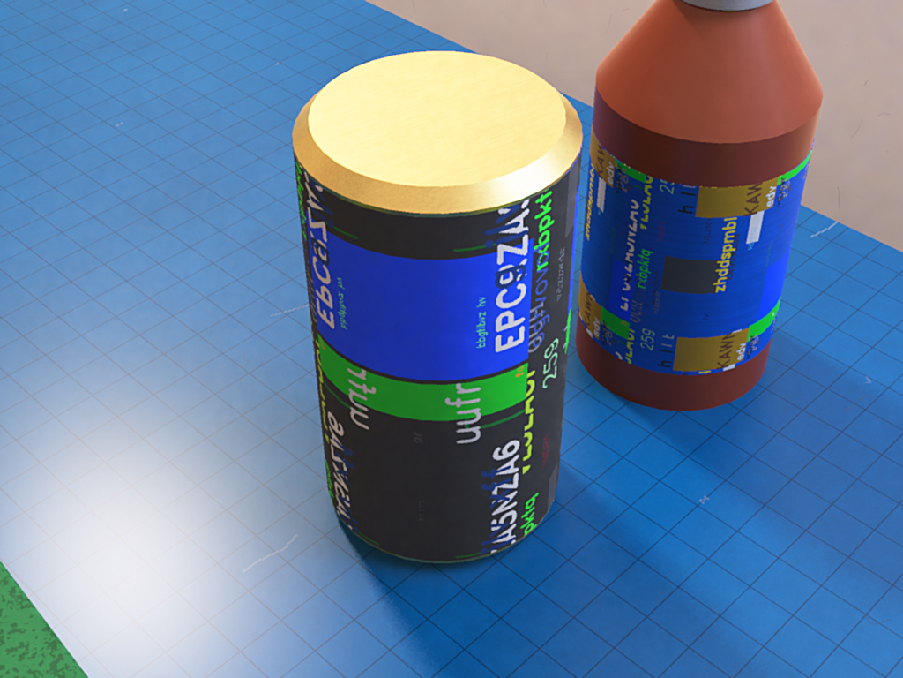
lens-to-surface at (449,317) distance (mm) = 284
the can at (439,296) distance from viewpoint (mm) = 280
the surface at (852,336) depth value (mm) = 415
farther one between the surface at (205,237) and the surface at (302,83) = surface at (302,83)
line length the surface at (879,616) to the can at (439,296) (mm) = 149
